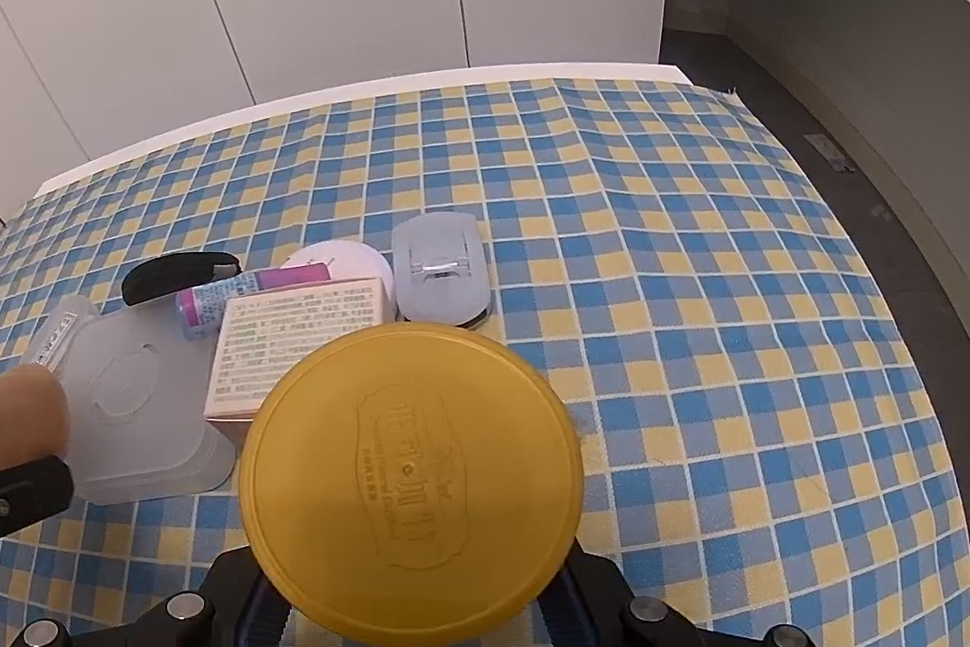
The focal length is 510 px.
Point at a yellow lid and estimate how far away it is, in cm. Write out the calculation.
Position in the image: (411, 470)
Endpoints: (239, 485), (582, 485)
Size in pixels = 582 - 239 = 343 px
Real size ≈ 5.8 cm
Depth = focal length × real size / size in pixels = 510 × 5.8 / 343 = 8.6 cm
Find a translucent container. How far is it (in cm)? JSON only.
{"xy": [130, 373], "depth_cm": 19.1}
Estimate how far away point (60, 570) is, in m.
0.174
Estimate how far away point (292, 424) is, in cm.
8.7
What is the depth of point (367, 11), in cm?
80.4
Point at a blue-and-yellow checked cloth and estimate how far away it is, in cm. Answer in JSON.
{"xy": [723, 351], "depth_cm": 17.9}
